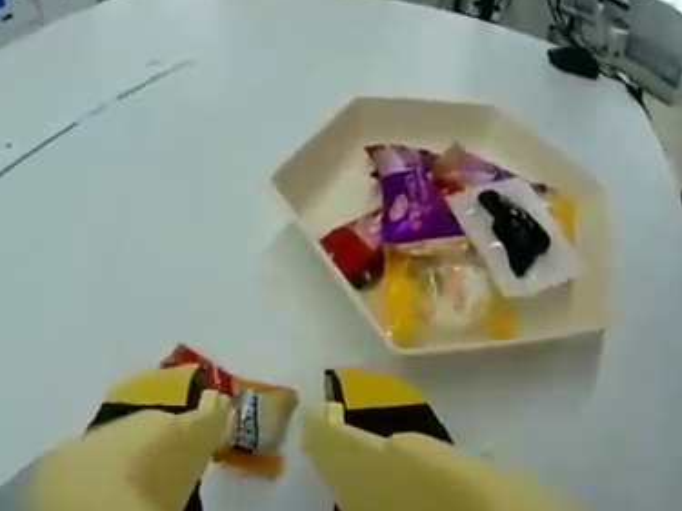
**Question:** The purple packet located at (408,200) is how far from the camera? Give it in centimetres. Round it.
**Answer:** 19 cm.

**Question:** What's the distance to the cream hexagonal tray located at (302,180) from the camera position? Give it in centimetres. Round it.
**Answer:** 22 cm.

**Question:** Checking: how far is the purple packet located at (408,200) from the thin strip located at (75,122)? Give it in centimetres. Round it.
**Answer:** 31 cm.

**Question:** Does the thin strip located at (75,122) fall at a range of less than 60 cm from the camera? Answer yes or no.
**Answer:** Yes.

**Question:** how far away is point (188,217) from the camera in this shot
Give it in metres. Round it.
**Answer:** 0.22 m.

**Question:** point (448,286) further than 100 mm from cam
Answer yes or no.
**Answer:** Yes.

